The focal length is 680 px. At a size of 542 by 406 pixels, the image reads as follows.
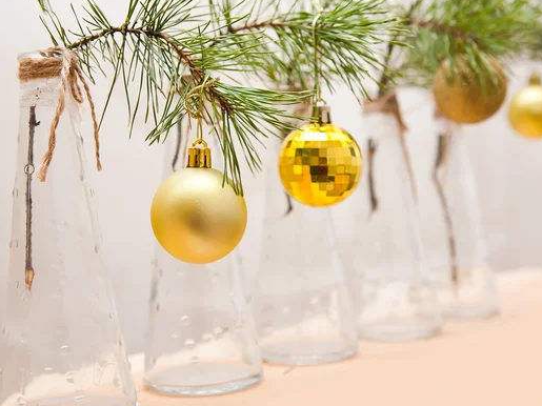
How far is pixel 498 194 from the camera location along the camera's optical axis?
4.05ft

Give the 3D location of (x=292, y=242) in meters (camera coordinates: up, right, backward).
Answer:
(-0.03, 0.02, -0.56)

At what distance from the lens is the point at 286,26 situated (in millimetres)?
490

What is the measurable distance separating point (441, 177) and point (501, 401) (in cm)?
35

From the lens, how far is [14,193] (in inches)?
16.5

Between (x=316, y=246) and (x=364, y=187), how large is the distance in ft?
0.37

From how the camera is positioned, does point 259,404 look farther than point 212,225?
Yes

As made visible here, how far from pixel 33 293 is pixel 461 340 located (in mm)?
380

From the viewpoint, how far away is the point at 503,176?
125cm

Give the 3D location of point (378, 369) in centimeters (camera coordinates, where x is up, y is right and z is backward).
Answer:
(-13, 8, -52)

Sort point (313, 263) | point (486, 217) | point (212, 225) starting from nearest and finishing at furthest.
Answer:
point (212, 225), point (313, 263), point (486, 217)

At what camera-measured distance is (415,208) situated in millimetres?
646

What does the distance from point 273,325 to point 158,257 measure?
0.41 feet

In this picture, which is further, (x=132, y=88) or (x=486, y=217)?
(x=486, y=217)

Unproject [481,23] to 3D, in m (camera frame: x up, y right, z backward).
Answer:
(0.16, 0.18, -0.60)

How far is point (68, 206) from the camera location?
1.37ft

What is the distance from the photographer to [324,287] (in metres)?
0.56

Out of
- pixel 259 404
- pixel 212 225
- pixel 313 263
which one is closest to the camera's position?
pixel 212 225

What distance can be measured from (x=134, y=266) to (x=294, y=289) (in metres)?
0.15

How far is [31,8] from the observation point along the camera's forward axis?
0.53 meters

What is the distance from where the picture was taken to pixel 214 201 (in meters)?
0.38

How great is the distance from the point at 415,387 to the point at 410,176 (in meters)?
0.23

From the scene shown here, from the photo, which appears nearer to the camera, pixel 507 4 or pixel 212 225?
pixel 212 225
